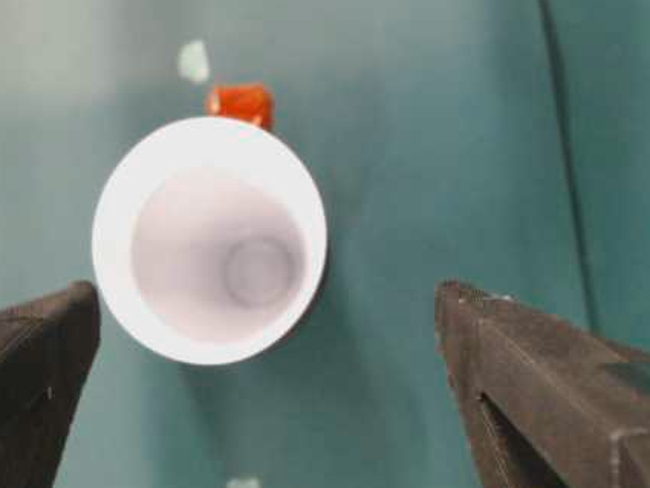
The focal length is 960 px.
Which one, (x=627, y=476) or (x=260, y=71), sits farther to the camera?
(x=260, y=71)

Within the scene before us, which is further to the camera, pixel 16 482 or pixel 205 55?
pixel 205 55

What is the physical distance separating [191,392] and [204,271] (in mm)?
52

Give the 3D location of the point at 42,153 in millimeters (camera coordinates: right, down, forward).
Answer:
(-118, -38, 402)

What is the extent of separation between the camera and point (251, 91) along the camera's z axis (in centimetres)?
34.6

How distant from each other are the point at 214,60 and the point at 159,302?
125 mm

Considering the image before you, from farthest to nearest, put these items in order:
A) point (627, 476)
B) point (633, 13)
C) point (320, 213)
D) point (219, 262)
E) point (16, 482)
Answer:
point (633, 13) → point (219, 262) → point (320, 213) → point (16, 482) → point (627, 476)

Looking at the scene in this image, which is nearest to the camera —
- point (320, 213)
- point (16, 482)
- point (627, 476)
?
point (627, 476)

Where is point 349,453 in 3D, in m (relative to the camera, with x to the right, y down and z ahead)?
(0.010, 0.085, 0.384)

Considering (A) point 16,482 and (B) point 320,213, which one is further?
(B) point 320,213

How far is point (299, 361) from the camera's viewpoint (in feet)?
1.279

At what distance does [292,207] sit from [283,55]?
0.313ft

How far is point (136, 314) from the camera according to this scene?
0.320 m

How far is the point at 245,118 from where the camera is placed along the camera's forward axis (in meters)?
0.342

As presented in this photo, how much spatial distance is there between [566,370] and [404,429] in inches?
12.20

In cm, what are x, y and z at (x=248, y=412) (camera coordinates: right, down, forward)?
(-3.1, 6.8, 38.5)

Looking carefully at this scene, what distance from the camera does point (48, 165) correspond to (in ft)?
1.314

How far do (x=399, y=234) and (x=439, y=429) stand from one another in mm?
82

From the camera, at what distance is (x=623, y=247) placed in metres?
0.403

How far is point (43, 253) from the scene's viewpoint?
1.292 feet

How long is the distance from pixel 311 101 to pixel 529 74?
0.094 m

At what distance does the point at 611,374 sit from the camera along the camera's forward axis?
82mm

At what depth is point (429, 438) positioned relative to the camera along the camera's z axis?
1.266 ft
